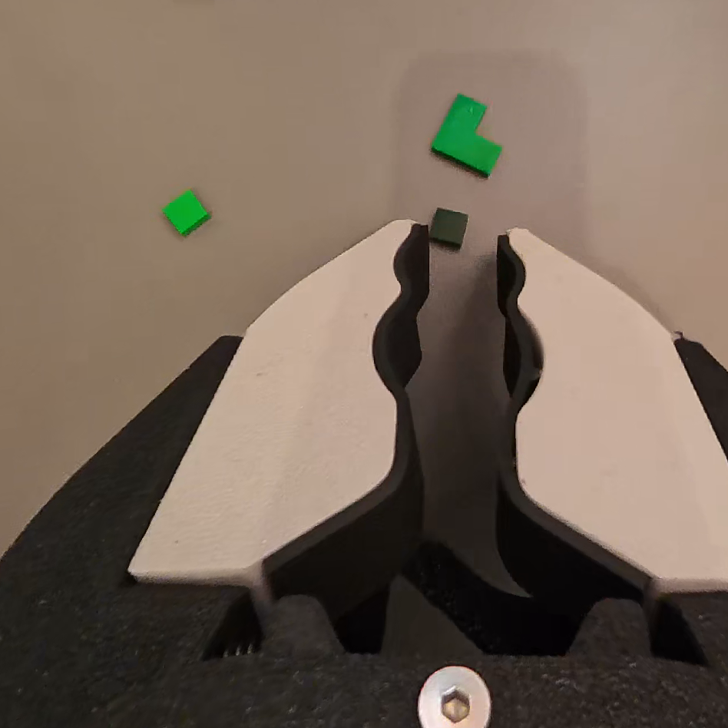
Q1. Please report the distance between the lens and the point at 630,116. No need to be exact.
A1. Its depth is about 0.14m.

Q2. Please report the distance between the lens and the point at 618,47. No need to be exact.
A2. Its depth is about 0.14m.

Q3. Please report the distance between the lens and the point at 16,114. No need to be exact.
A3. Its depth is about 0.16m.

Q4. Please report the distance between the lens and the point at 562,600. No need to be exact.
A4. Its depth is about 0.07m.

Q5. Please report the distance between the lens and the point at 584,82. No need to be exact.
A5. Its depth is about 0.14m.

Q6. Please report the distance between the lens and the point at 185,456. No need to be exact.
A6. Its depth is about 0.08m.

